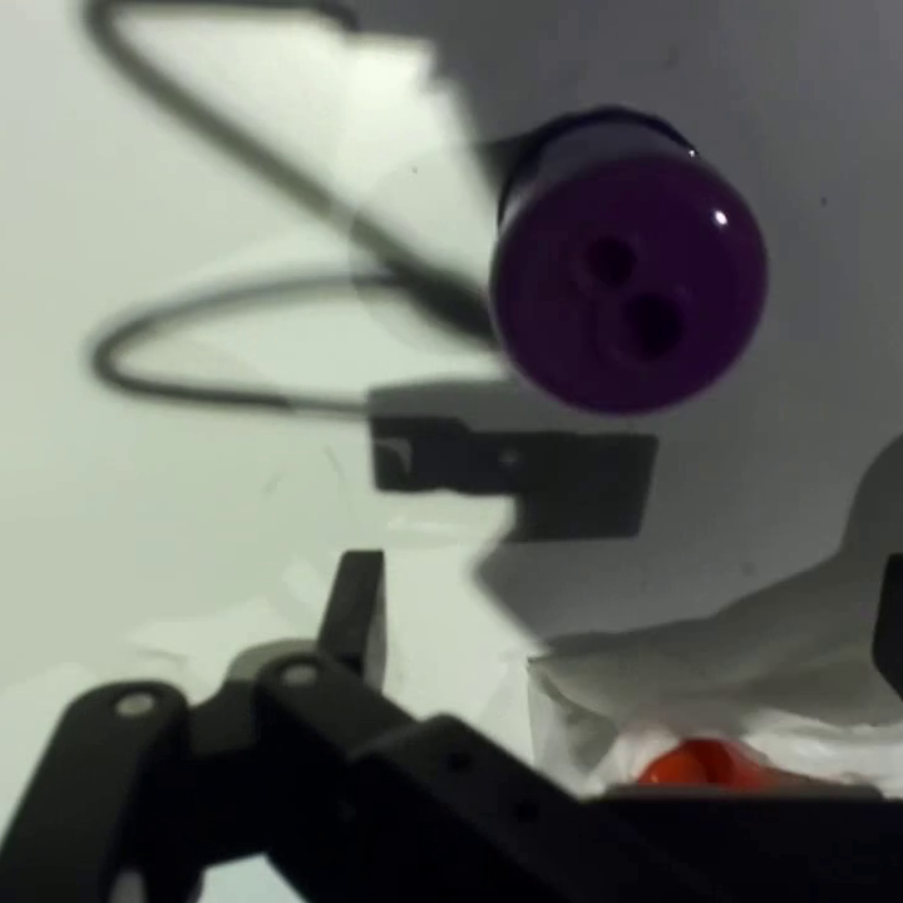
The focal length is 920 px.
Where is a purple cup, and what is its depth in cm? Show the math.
Pixel: (627, 267)
Edge pixels: (498, 246), (767, 282)
Size in pixels = sqrt((767 - 498)^2 + (282 - 246)^2) = 271 px
True size ≈ 4.4 cm
Depth = focal length * true size / size in pixels = 920 * 4.4 / 271 = 14.9 cm
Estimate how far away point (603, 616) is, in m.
0.250
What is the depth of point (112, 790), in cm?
9.3
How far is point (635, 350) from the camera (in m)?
0.152
